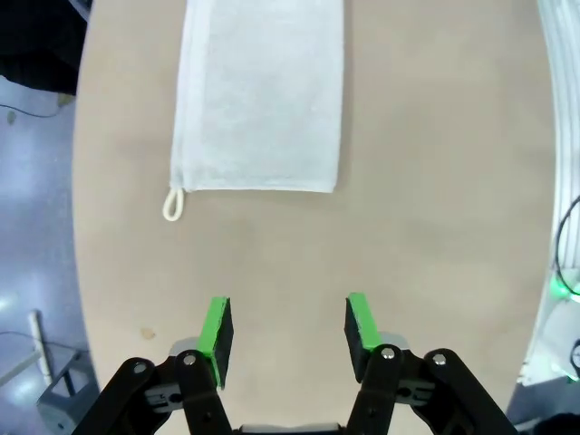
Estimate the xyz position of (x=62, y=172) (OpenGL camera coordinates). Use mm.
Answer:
(-1056, 235, -1270)

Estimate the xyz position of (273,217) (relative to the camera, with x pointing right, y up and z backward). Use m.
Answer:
(-0.016, 0.005, -0.332)

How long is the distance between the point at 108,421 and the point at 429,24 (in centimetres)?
40.6

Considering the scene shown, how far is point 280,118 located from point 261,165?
0.051m

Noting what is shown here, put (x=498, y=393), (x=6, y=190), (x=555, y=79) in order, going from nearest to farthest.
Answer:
(x=498, y=393)
(x=555, y=79)
(x=6, y=190)

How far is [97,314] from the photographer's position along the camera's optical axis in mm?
366

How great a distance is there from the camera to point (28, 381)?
58.87 inches

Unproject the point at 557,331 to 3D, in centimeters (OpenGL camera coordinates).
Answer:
(48.0, -19.3, -42.2)

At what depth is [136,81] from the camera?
0.322 metres

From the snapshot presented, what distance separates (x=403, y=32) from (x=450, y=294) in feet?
0.956

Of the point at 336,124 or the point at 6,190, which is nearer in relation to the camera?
the point at 336,124

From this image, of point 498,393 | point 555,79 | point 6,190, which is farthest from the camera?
point 6,190

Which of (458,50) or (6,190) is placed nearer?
(458,50)

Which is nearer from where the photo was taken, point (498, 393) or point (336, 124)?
point (336, 124)

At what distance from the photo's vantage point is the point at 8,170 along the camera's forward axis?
129.8cm

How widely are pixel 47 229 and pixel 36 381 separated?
1.099 metres

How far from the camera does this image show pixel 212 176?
0.330 m

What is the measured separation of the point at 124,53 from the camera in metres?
0.318

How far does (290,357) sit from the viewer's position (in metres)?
0.352

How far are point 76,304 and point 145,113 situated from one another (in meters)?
1.464

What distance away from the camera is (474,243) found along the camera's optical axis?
1.051 ft

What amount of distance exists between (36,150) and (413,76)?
1.703 m

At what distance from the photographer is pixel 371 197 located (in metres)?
0.323
